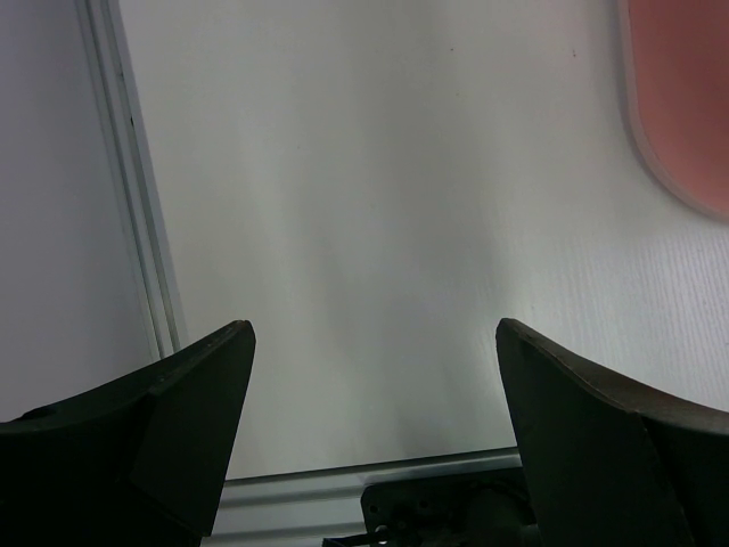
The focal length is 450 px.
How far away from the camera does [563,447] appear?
0.313 ft

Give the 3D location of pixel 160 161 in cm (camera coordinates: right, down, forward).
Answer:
(-18.3, -9.8, 38.5)

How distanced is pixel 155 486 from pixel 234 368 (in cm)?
4.6

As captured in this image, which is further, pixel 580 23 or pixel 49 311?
pixel 49 311

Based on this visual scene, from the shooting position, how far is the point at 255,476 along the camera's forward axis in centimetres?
38.0

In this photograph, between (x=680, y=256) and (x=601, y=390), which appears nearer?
(x=601, y=390)

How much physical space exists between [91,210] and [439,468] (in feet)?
1.239

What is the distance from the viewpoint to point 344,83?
1.137 feet

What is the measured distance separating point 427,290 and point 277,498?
0.722 ft

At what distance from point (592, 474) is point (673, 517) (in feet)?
0.064

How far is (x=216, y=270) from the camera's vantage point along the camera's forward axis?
0.377 metres

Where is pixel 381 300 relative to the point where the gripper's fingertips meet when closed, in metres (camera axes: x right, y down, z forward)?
(0.007, 0.001, 0.199)

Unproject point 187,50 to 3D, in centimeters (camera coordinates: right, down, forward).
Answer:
(-15.5, -19.0, 37.4)

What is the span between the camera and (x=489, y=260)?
330 millimetres

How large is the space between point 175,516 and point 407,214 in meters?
0.275

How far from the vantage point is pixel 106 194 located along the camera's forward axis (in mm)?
412

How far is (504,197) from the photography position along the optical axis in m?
0.325

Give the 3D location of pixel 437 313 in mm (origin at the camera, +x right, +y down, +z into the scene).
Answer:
(51, 30, 340)

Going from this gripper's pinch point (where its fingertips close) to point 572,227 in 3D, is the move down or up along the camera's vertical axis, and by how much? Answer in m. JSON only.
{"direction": "up", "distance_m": 0.053}

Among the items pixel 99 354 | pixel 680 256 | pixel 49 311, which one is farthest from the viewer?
pixel 99 354

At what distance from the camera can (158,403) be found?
3.39 inches

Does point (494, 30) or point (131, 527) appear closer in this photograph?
point (131, 527)

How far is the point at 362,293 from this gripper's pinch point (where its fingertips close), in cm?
20.2

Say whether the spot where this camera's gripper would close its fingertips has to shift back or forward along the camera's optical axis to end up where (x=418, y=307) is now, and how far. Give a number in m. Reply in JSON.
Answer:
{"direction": "forward", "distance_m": 0.193}

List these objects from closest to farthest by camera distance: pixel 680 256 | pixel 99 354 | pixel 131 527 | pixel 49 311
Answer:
pixel 131 527 → pixel 680 256 → pixel 49 311 → pixel 99 354

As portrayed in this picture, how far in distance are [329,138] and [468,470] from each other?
28.0 centimetres

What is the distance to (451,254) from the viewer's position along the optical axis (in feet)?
1.100
